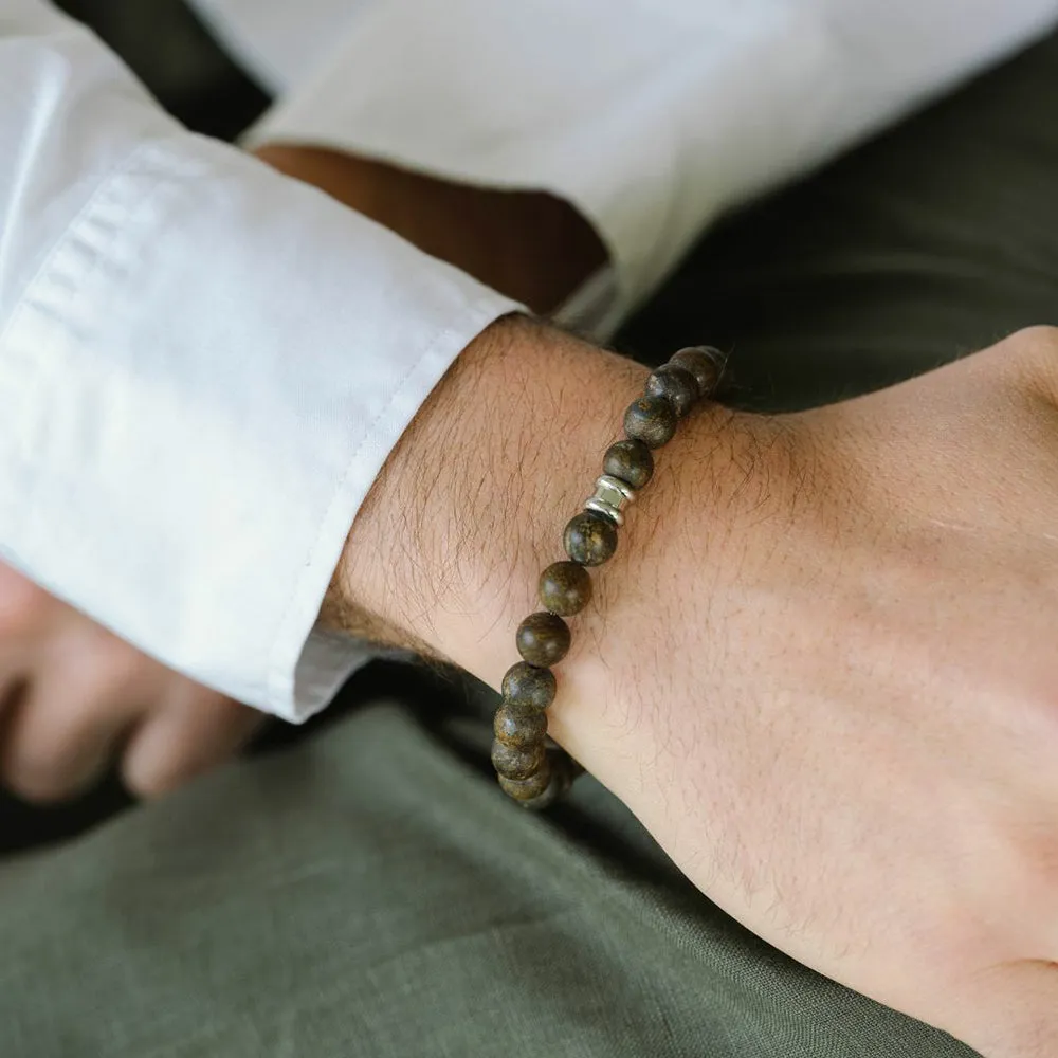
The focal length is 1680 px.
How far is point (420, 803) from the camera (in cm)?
30.6
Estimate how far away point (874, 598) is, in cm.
25.4
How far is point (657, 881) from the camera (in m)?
0.276
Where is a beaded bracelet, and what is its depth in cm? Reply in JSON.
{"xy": [571, 581], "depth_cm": 25.5}
